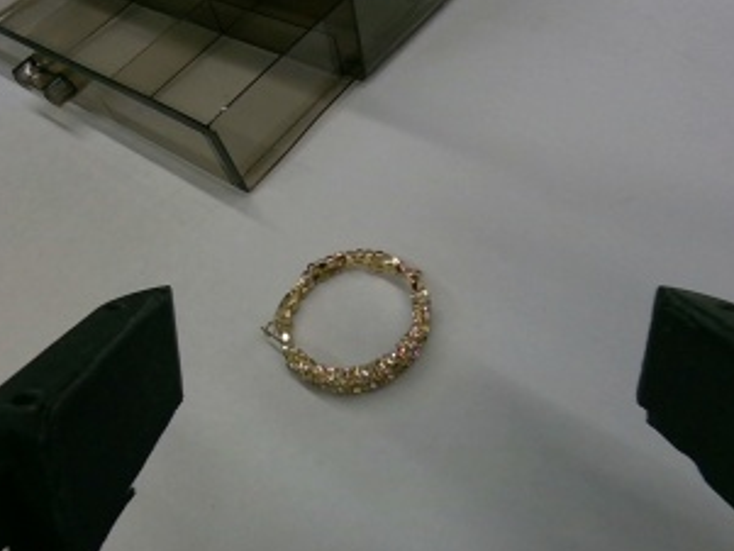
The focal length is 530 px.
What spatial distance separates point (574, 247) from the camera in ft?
0.518

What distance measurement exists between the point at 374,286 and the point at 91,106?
0.511 ft

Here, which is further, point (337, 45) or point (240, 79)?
point (240, 79)

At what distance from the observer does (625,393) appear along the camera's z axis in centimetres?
13.3

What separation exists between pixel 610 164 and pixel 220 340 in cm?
13.6

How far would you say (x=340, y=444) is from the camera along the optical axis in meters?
0.136

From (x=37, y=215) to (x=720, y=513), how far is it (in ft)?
0.762

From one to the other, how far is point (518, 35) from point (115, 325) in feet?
0.664

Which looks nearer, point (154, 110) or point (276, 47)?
point (154, 110)

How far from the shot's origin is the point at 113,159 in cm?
21.2

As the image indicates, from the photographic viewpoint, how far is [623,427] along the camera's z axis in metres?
0.128

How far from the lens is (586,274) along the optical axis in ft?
0.501

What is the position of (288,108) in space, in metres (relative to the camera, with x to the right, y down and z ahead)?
(-0.029, -0.061, 0.193)

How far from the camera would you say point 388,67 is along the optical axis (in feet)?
0.713

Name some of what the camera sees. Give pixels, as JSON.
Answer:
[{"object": "gold beaded round bracelet", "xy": [354, 318]}]

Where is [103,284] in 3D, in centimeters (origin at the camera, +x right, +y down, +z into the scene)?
(-8.9, 0.3, 17.7)

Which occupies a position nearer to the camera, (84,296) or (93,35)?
(84,296)

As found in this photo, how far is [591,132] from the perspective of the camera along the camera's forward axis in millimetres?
182
